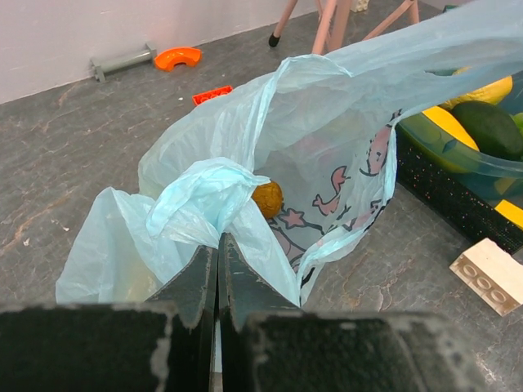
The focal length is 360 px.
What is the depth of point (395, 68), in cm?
22.1
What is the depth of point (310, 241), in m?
0.394
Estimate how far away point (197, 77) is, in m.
0.632
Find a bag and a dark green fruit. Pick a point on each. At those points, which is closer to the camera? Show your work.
Bag: pixel (298, 130), depth ≈ 28.5 cm
Dark green fruit: pixel (486, 122), depth ≈ 44.7 cm
Comparison: 28.5 < 44.7
Closer: bag
